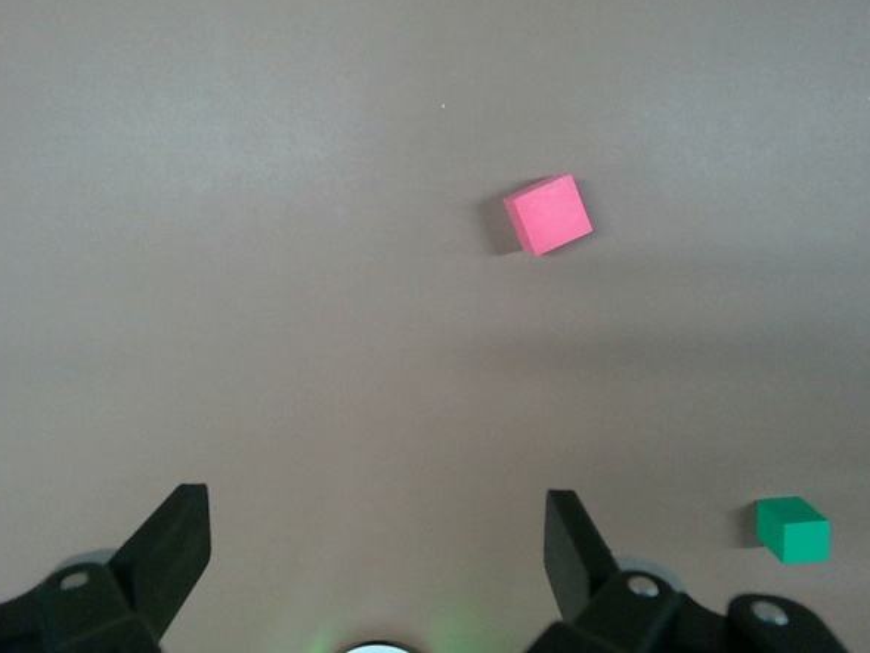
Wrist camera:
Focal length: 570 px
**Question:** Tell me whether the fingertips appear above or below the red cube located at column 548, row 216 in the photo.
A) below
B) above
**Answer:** A

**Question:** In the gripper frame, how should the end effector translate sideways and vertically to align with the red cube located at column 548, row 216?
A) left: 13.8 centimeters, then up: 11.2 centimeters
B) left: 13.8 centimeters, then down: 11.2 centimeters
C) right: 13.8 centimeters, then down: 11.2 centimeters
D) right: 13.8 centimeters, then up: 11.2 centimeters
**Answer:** D

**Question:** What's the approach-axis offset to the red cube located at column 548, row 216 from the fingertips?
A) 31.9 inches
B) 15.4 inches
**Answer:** B

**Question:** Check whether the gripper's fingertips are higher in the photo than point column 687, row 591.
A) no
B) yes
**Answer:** B

